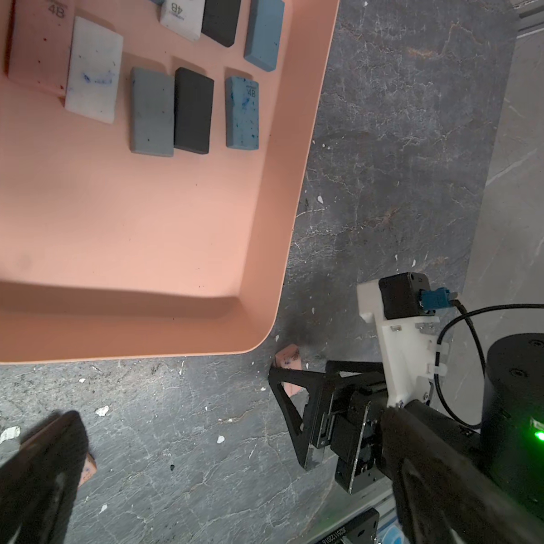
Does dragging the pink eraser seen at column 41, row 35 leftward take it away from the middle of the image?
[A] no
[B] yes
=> [B] yes
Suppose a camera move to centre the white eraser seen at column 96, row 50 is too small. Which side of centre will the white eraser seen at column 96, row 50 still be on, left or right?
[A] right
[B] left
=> [B] left
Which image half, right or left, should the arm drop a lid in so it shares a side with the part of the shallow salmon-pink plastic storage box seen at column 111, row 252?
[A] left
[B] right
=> [A] left
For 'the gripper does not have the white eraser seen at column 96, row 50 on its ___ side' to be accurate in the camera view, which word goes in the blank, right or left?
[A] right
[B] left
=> [A] right
